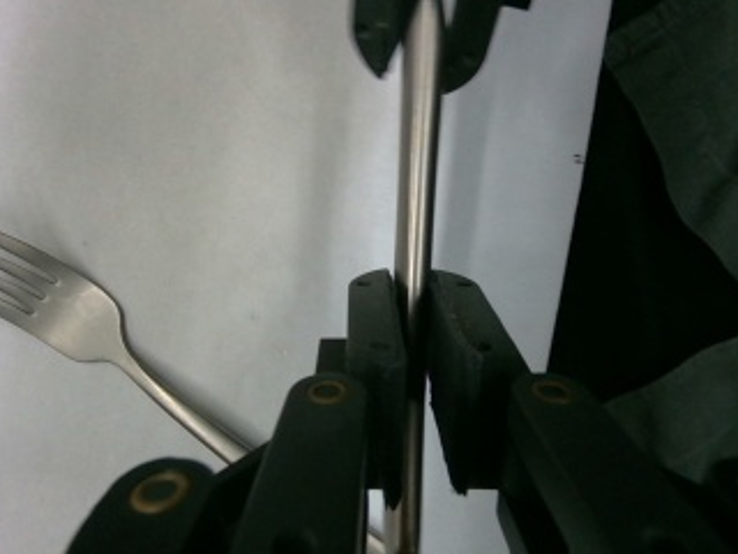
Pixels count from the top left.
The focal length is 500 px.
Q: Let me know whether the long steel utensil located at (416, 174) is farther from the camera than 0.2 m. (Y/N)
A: N
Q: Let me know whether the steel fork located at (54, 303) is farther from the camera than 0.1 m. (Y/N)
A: Y
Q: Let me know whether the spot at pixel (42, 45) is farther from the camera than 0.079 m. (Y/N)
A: Y
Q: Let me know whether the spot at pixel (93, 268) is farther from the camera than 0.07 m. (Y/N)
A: Y
